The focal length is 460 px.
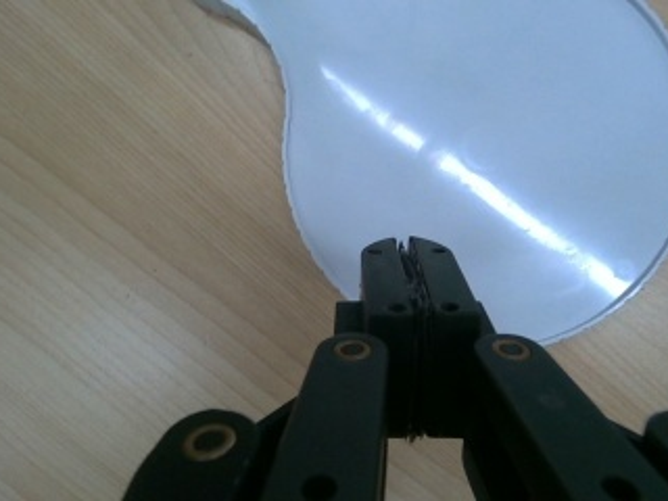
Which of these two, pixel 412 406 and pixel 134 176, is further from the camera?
pixel 134 176

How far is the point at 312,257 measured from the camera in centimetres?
19.3

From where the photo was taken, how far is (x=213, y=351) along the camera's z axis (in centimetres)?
21.6

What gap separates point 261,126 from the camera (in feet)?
0.688

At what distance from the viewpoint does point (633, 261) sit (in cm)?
17.5

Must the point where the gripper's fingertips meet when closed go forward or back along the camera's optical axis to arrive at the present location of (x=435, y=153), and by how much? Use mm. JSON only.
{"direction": "forward", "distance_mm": 77}

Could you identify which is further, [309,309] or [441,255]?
[309,309]

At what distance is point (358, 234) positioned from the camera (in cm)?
19.2

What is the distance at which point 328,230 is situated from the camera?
7.60 inches

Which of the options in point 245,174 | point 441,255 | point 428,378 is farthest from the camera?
point 245,174

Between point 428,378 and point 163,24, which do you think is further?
point 163,24

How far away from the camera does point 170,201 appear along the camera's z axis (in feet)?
0.713

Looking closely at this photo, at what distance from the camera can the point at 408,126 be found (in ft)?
0.625

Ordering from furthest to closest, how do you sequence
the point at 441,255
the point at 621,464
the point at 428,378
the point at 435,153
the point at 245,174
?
the point at 245,174
the point at 435,153
the point at 441,255
the point at 428,378
the point at 621,464

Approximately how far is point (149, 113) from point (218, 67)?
1.54 inches

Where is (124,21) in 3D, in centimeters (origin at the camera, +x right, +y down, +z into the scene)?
(-9.8, -10.7, 21.8)

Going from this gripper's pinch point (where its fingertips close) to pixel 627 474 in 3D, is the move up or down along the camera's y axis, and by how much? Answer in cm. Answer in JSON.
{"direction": "down", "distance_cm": 1.7}

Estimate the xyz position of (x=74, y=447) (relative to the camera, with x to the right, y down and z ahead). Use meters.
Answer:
(-0.127, 0.096, 0.229)

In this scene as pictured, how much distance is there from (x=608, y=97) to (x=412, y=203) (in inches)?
3.58

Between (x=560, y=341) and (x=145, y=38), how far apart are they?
0.234 m

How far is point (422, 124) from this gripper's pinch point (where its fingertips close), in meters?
0.101

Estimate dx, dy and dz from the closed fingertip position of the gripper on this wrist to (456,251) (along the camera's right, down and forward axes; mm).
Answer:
(34, -6, 74)

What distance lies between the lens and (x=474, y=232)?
0.185 metres

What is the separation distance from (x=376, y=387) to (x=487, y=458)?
2.3 centimetres

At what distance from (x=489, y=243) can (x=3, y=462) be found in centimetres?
25.8

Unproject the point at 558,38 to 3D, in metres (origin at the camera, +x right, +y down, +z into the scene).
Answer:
(0.092, -0.087, 0.180)

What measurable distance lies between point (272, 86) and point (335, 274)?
0.091m
